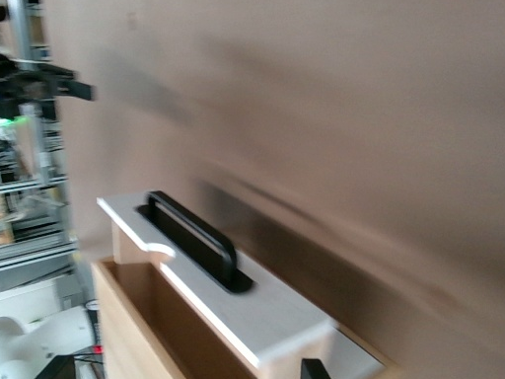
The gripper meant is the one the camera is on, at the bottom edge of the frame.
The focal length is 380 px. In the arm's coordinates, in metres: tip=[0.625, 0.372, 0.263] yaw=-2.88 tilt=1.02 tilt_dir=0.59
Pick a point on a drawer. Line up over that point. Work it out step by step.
Drawer: at (224, 304)
Going straight down, the gripper lands at: (477, 230)
Error right in the image ~ -0.093 m
Error up in the image ~ -0.052 m
Image right, in the arm's axes = (cos(yaw), sin(yaw)) = (cos(-2.88), sin(-2.88)) = (-0.966, -0.259)
Image up, in the arm's axes = (-sin(yaw), cos(yaw)) = (0.259, -0.966)
Move = error right * image right + error up * image up = -0.093 * (-0.966, -0.259) + (-0.052) * (0.259, -0.966) = (0.076, 0.074) m
Goal = tip + move = (0.625, 0.372) + (0.076, 0.074) = (0.701, 0.446) m
Distance to move = sqrt(0.076**2 + 0.074**2) = 0.106 m
Already lined up (within 0.02 m)? 0.106 >= 0.02, so no
